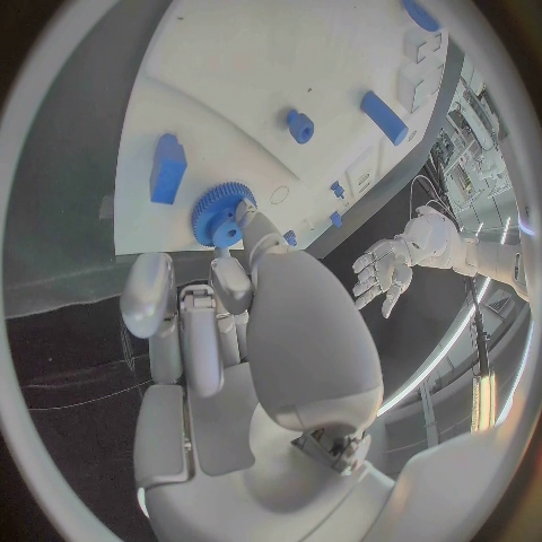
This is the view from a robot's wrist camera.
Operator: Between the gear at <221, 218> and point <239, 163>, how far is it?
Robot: 0.037 metres
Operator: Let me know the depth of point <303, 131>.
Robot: 0.073 metres
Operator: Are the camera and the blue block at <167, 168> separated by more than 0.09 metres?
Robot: no
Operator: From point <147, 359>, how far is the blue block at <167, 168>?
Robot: 0.695 metres
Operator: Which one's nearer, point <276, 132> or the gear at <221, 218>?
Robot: point <276, 132>
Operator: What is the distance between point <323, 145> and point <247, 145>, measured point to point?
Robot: 0.065 metres
